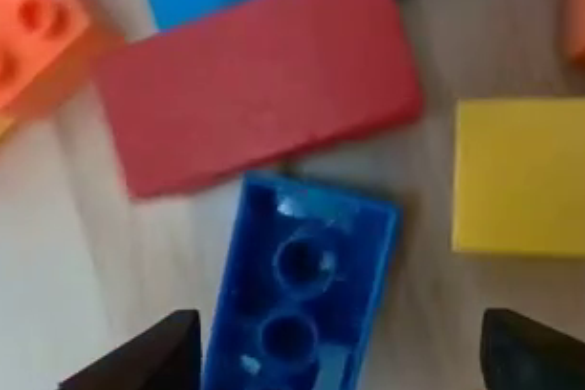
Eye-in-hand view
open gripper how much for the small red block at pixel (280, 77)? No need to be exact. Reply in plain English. Something like 0.03 meters.
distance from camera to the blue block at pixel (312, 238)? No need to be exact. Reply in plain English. Roughly 0.13 meters.
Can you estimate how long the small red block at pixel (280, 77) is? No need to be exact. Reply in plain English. I'd put the small red block at pixel (280, 77) at 0.06 meters.
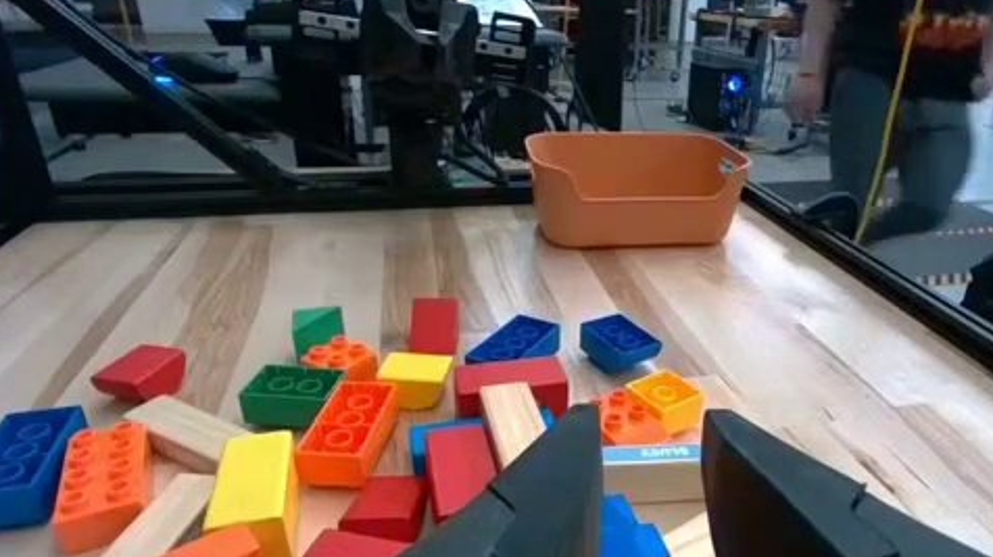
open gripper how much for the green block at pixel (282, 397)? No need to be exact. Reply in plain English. Something like 0.04 meters.
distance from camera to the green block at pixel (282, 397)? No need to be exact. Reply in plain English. Roughly 0.36 meters.
